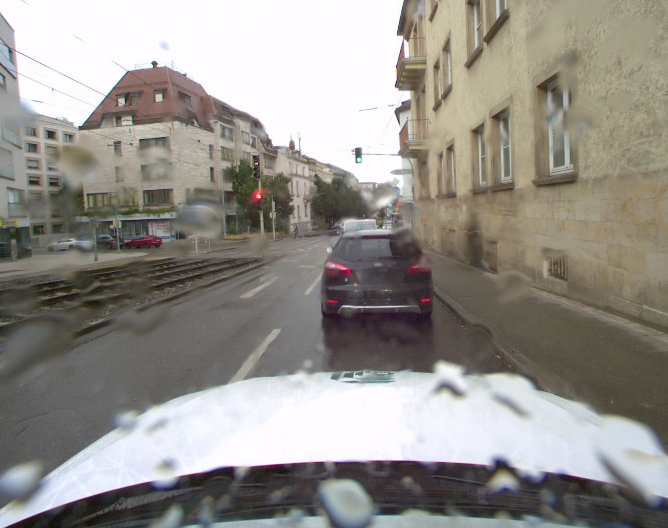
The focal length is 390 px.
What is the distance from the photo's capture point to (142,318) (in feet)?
23.5

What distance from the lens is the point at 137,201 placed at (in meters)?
55.7

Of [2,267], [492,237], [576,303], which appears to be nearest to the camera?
[576,303]

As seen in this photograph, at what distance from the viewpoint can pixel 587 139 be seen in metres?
5.44

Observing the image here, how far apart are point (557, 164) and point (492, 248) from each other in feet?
11.9

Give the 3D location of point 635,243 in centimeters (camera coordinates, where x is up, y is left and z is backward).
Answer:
(26, -383, -468)

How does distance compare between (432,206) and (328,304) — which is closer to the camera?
(328,304)

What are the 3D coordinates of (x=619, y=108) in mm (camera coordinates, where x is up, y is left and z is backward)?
(2006, -3740, -4682)

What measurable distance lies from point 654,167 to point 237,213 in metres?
54.0

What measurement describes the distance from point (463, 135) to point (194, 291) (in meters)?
9.28

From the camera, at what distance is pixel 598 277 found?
5545 mm

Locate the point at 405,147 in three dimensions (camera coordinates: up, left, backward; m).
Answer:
(5.85, -3.63, -18.90)

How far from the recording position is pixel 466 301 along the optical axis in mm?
6918

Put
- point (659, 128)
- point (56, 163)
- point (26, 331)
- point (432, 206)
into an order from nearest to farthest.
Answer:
point (659, 128)
point (26, 331)
point (432, 206)
point (56, 163)

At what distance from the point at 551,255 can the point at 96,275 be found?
16.0 metres

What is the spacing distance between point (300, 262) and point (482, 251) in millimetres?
8311

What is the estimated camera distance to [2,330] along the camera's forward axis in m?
6.90

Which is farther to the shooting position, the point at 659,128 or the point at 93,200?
the point at 93,200

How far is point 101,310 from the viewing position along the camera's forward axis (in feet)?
28.8

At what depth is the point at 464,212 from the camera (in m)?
12.5

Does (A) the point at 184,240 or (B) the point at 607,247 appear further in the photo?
(A) the point at 184,240

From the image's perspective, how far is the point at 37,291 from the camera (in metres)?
11.4

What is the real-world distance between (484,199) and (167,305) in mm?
8253
